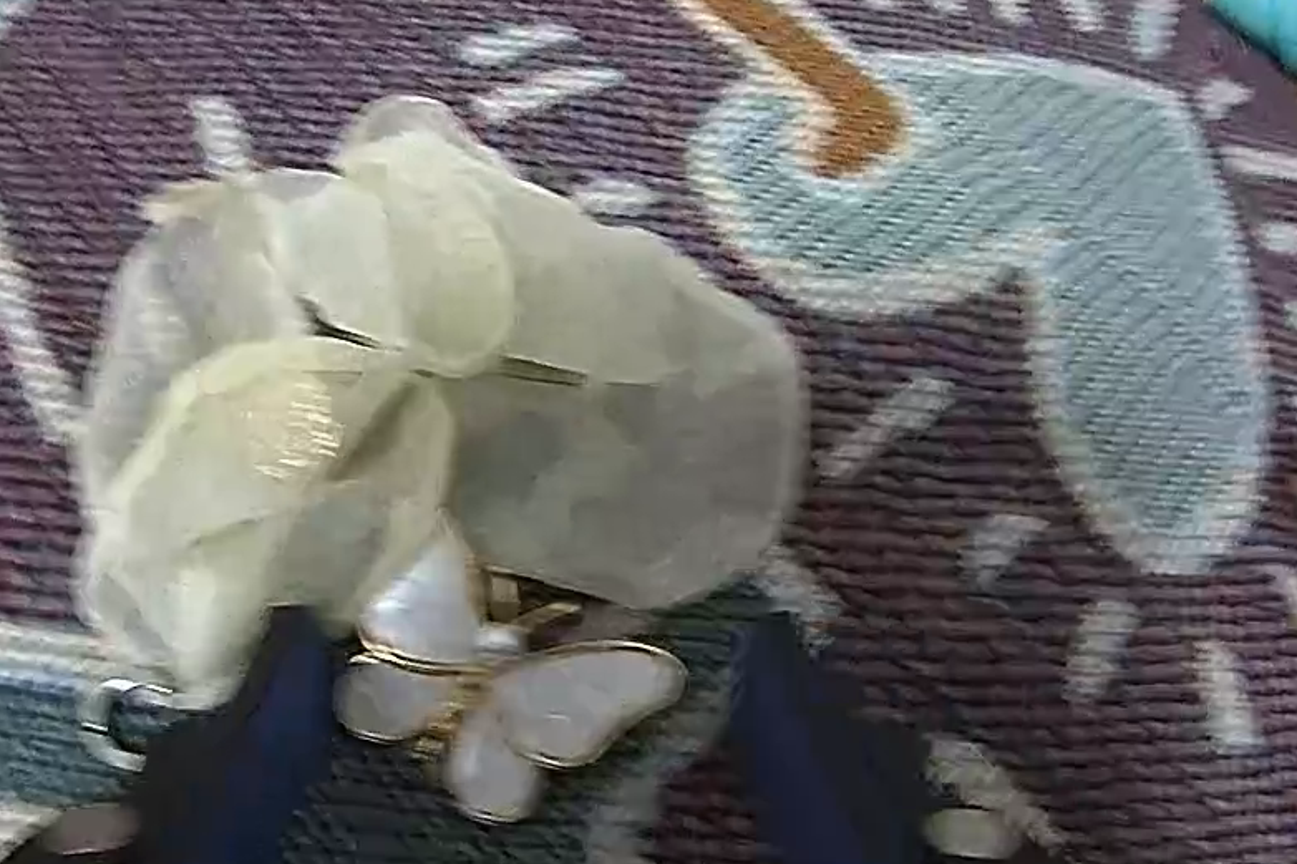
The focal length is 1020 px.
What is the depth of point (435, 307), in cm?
12.8
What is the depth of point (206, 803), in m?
0.082
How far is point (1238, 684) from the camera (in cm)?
12.3
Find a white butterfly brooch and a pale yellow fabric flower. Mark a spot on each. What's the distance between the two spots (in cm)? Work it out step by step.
White butterfly brooch: pixel (511, 712), depth ≈ 11.9 cm
Pale yellow fabric flower: pixel (420, 413), depth ≈ 13.2 cm
Offset in the image plane ≈ 3.8 cm
Depth offset = 13.2 − 11.9 = 1.3 cm
Straight-line distance = √(offset in the image plane² + depth offset²) = √(3.8² + 1.3²) = 4.0 cm
